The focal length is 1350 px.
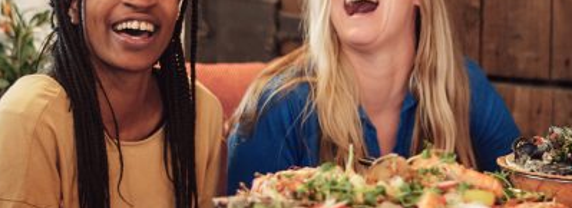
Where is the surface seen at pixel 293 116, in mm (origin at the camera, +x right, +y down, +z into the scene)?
(15, 28, 2913)

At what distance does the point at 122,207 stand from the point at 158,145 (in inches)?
5.8

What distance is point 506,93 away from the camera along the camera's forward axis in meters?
4.05

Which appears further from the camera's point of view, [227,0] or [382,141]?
[227,0]

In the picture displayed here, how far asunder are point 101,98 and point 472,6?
178 cm

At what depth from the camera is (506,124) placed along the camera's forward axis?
3078mm

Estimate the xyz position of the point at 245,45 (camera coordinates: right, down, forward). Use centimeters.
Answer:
(-14, -20, 459)

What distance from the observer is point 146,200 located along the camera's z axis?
8.44 feet

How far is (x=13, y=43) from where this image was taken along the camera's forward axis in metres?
4.62

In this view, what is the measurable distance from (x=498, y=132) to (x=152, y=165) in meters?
0.88

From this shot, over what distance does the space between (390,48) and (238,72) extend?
0.88 meters

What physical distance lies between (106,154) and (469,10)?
184 cm

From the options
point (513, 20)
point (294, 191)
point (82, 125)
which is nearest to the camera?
point (294, 191)

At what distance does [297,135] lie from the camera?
2.92 m

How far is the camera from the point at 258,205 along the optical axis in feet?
6.52

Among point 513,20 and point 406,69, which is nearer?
point 406,69

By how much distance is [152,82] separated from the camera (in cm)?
272

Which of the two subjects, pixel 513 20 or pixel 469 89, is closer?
pixel 469 89

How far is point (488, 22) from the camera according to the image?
4043 mm

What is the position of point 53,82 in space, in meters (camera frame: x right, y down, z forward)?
(-0.43, -0.04, 2.51)

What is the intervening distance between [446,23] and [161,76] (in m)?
0.73

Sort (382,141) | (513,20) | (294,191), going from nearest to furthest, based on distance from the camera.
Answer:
(294,191), (382,141), (513,20)

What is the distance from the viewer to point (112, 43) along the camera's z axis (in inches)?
99.2
